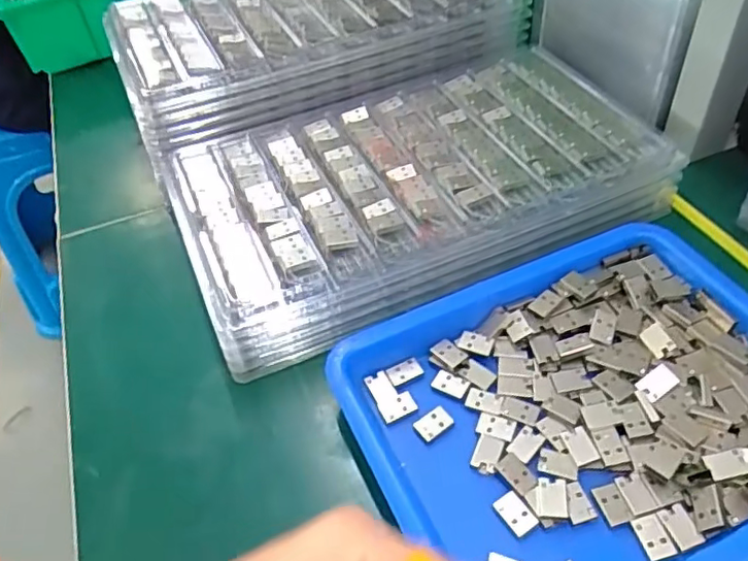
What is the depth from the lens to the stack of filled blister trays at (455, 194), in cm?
40.8
